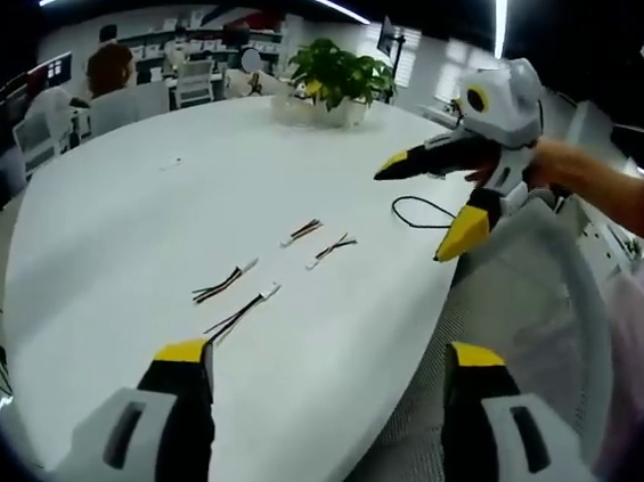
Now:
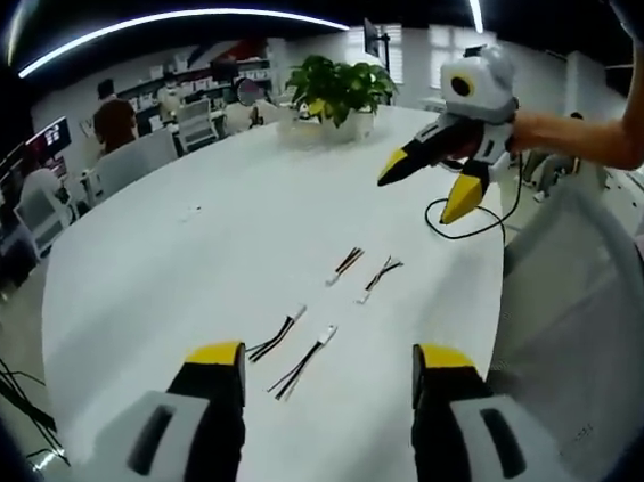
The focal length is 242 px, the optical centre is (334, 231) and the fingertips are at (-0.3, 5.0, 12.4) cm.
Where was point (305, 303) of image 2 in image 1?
[256, 257]
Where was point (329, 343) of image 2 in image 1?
[271, 299]
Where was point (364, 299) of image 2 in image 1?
[312, 265]
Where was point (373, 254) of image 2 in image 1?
[330, 228]
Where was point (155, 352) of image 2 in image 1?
[110, 287]
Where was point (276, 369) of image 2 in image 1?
[215, 314]
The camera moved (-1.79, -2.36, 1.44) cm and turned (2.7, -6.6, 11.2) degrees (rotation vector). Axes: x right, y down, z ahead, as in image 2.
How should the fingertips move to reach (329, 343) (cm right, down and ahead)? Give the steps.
Same point in image 1: (271, 299)
Lens distortion: too large to triangulate
Depth by eye ~ 23.5 cm
Right of the camera ~ -0.5 cm
Down from the camera ~ 11.8 cm
From the fingertips = (right, down, depth) - fingertips = (-0.5, 11.8, 23.5) - (-0.3, 5.0, 12.4) = (-0.2, 6.8, 11.1) cm
Would the fingertips close on that exact spot? no
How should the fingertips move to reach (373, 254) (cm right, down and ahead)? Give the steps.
Same point in image 1: (330, 228)
Lens distortion: small
Corrected for the turn = (330, 228) rotated by (-2.7, 6.6, -11.2) degrees = (358, 237)
Shift in y = 237 - 254 = -17 px
Pixels from centre = 237 - 231 = 6 px
Depth = (focal length * move down - pixels from centre * move ahead) / shift = (242 * (-2.36) - 6 * 1.44) / (-17) = (-571.12 - 8.64) / (-17) = -579.76 / (-17) = 34.1 cm
Right of the camera = (x - centre x) * depth / focal length = (373 - 334) * 34.1 / 242 = 5.5 cm
Down from the camera = (y - centre y) * depth / focal length = (254 - 231) * 34.1 / 242 = 3.2 cm
From the fingertips = (right, down, depth) - fingertips = (5.5, 3.2, 34.1) - (-0.3, 5.0, 12.4) = (5.8, -1.8, 21.7) cm
Would the fingertips close on that exact spot? no
